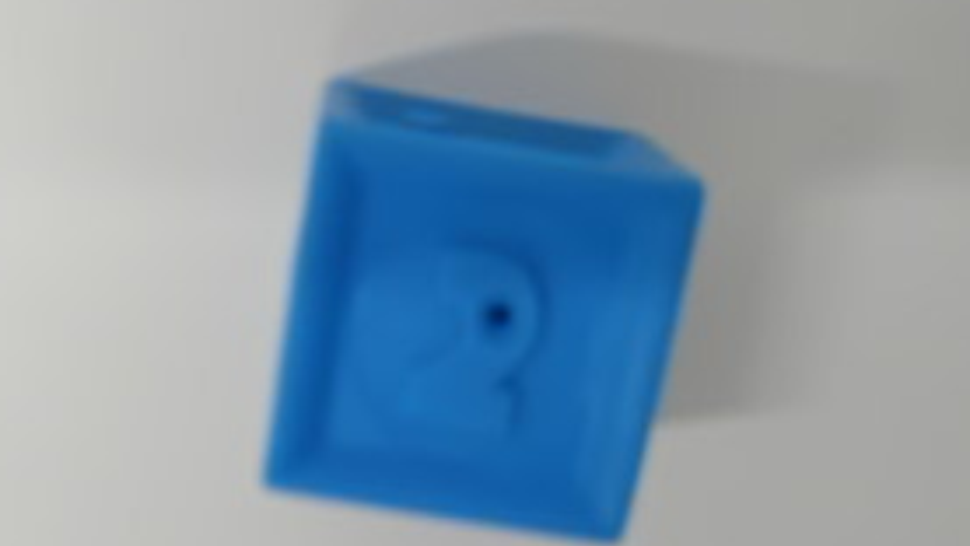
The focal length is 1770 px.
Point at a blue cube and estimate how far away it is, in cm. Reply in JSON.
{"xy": [495, 260], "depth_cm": 24.7}
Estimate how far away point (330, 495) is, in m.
0.256
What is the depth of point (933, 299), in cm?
29.7
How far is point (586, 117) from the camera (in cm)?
28.9
